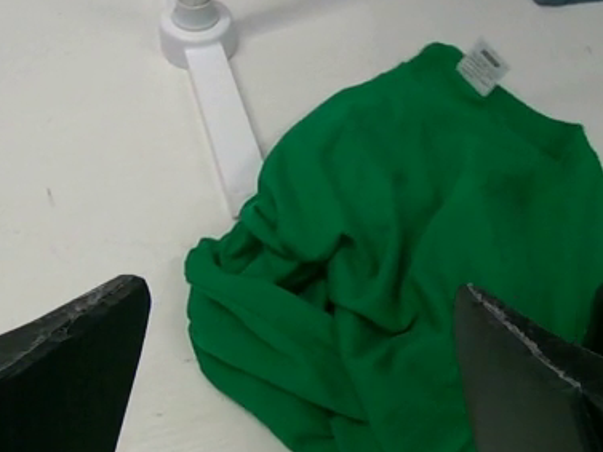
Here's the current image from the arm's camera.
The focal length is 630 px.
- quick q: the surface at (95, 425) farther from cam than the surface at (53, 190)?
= no
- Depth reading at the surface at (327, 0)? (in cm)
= 53.9
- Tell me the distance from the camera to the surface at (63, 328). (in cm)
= 11.1
